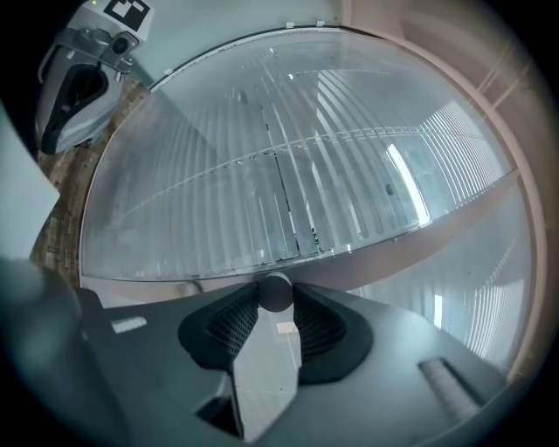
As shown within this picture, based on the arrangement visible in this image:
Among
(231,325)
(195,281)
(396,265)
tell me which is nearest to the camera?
(231,325)

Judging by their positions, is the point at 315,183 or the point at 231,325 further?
the point at 315,183

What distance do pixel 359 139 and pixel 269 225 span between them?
6.42 inches

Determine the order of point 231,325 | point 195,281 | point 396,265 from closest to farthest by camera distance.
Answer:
point 231,325, point 396,265, point 195,281

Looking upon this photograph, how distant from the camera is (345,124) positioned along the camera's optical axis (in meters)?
0.15

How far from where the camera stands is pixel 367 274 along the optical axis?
0.10 metres

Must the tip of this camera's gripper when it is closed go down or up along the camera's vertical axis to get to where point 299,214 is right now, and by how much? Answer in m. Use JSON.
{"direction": "up", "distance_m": 0.059}

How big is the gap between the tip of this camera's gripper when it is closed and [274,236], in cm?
4.6

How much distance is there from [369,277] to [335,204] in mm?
77

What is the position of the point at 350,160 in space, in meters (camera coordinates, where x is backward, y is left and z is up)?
(-0.138, -0.087, 0.072)

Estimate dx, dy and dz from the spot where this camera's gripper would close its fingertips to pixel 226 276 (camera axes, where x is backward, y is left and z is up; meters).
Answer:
(-0.013, 0.044, -0.003)

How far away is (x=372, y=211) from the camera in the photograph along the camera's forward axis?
125mm

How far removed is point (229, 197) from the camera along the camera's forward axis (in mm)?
158

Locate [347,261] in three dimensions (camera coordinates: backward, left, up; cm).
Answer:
(-10.6, -6.1, -3.7)

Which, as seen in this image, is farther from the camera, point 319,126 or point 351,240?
point 319,126

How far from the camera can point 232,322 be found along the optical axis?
6.8 cm

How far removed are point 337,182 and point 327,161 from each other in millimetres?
30

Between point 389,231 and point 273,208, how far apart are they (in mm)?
127

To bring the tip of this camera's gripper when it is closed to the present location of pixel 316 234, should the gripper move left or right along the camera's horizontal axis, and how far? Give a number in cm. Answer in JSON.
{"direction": "right", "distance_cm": 4.6}

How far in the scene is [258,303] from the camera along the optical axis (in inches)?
3.89

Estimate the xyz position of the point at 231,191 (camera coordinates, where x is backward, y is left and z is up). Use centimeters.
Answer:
(-15.9, 5.8, 3.6)

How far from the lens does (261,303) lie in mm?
99

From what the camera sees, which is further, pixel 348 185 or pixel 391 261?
pixel 348 185

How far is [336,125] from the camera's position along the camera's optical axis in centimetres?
15.4

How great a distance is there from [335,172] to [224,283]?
0.17m

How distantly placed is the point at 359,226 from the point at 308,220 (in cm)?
5.3

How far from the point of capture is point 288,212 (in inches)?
5.63
